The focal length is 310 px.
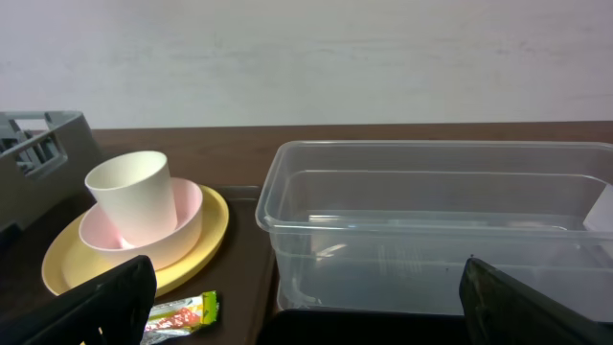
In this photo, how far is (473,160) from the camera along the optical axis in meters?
0.338

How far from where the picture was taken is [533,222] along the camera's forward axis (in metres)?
0.353

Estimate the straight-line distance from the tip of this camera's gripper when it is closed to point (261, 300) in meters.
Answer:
0.203

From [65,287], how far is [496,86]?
2.134 feet

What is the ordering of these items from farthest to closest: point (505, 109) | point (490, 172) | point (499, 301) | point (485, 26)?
point (505, 109)
point (485, 26)
point (490, 172)
point (499, 301)

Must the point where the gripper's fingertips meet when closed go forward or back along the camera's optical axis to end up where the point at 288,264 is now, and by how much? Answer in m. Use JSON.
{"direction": "forward", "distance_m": 0.180}

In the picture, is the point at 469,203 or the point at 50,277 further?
the point at 469,203

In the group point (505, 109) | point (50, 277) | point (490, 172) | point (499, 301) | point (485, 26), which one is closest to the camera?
point (499, 301)

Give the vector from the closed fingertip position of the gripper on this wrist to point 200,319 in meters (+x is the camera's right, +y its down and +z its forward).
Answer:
(-0.084, 0.086, 0.158)

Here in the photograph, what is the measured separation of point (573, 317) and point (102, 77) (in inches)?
28.45

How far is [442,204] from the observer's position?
370 mm

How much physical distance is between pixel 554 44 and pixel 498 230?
42.4cm

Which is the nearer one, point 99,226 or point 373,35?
point 99,226

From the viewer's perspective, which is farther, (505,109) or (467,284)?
(505,109)

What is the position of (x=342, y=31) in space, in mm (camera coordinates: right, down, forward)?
(63, -229, 506)

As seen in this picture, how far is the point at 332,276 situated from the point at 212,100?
1.442 feet

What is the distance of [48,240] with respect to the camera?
1.178 feet

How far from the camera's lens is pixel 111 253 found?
278 millimetres

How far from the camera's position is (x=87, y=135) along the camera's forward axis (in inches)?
17.67

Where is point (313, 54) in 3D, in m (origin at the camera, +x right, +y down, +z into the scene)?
(0.017, -0.200, 0.530)

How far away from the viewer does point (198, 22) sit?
52.4cm

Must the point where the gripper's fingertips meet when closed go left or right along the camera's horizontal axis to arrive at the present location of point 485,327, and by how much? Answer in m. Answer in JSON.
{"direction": "right", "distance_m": 0.049}

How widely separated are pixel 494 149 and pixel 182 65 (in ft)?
1.691

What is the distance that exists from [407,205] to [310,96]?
286 mm

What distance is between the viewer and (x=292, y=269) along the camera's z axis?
0.912ft

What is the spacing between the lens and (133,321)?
0.085 m

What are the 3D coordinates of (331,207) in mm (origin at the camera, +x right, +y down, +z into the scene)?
(36, 46, 393)
